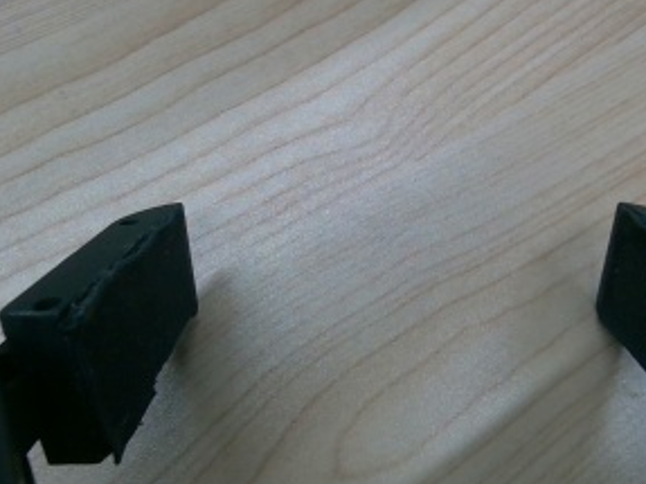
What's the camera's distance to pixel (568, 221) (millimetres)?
Looking through the camera, pixel (568, 221) is about 109 mm away.

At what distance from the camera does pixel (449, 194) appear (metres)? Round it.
The distance from the camera to pixel (449, 194) is 0.11 m.

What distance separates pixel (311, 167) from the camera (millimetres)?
Relative to the camera, pixel (311, 167) sits at a depth of 119 mm.

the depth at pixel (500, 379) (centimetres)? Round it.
The distance between the lens and pixel (500, 379) is 10 cm.

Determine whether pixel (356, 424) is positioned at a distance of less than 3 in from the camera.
No

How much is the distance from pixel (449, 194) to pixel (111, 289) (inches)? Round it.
The distance separating pixel (449, 194) and pixel (111, 289) is roughly 3 in.

